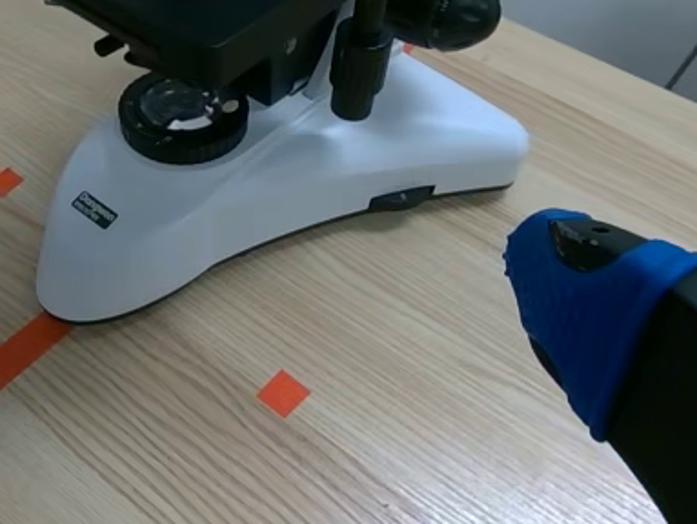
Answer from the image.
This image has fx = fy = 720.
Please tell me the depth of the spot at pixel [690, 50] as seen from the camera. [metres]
Roughly 1.498 m from the viewpoint.
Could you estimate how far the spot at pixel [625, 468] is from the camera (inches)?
It's 14.3 in away.
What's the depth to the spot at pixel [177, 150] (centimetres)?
The spot at pixel [177, 150] sits about 33.7 cm away.
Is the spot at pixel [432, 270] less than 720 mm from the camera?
Yes
